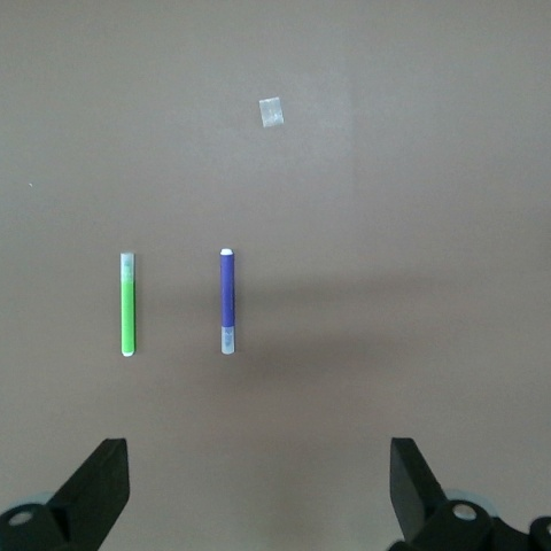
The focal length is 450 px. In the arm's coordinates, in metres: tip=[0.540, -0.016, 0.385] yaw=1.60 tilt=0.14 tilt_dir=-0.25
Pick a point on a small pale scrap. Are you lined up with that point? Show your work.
Small pale scrap: pixel (271, 111)
Where the gripper would land: (291, 261)
Error right in the picture: about -0.020 m
Error up in the picture: about 0.176 m
Picture right, in the arm's axes = (cos(yaw), sin(yaw)) = (cos(1.60), sin(1.60)) = (-0.029, 1.000)
Picture up, in the arm's axes = (-sin(yaw), cos(yaw)) = (-1.000, -0.029)
Move = error right * picture right + error up * picture up = -0.020 * (-0.029, 1.000) + 0.176 * (-1.000, -0.029) = (-0.175, -0.025) m
Goal = tip + move = (0.540, -0.016) + (-0.175, -0.025) = (0.365, -0.041) m
Length of the move = sqrt((-0.175)^2 + (-0.025)^2) = 0.177 m
Lined up (within 0.02 m)? 0.177 >= 0.02, so no
